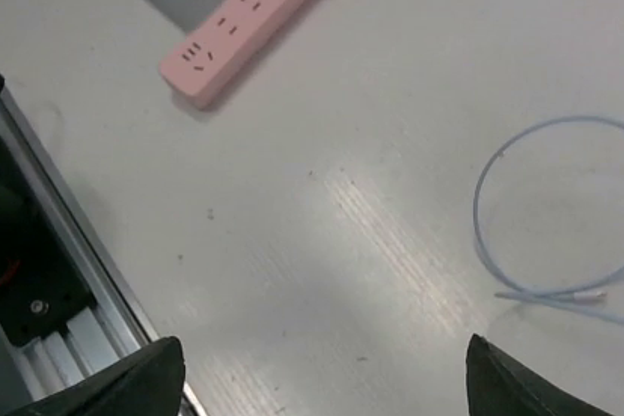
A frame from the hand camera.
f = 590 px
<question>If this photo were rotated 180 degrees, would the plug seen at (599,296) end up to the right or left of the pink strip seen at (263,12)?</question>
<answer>left</answer>
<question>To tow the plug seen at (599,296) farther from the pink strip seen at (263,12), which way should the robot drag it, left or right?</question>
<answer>right</answer>
